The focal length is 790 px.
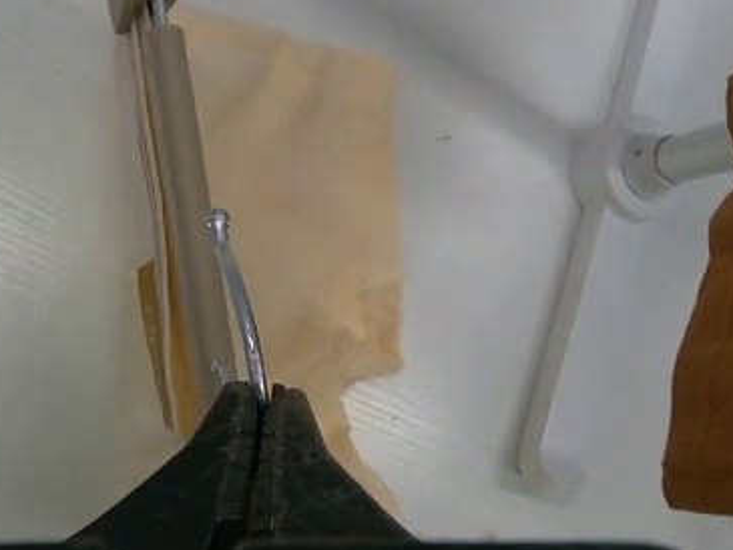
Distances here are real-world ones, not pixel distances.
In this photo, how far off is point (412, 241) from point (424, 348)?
55 millimetres

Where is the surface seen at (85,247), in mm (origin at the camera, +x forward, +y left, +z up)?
(344, 126, 12)

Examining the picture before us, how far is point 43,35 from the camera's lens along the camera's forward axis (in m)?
0.34

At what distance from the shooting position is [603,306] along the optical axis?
436 mm

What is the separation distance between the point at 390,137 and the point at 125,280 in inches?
6.04

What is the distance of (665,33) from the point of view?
1.520 ft

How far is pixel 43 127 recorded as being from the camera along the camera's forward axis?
13.37 inches

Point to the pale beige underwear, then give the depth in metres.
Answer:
[302, 185], 0.388 metres

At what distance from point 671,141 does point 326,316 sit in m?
0.20

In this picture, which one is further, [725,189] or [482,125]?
[725,189]

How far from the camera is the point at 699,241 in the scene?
0.49 meters

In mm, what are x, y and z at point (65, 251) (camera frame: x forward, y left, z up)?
(340, 134, 10)

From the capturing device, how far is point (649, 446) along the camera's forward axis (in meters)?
0.47

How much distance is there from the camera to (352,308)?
0.40m

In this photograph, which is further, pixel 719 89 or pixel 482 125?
pixel 719 89

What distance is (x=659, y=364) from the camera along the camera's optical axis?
47.4cm

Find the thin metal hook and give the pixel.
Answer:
[235, 296]

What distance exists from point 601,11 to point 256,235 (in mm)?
247

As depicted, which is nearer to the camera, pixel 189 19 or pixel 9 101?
pixel 9 101
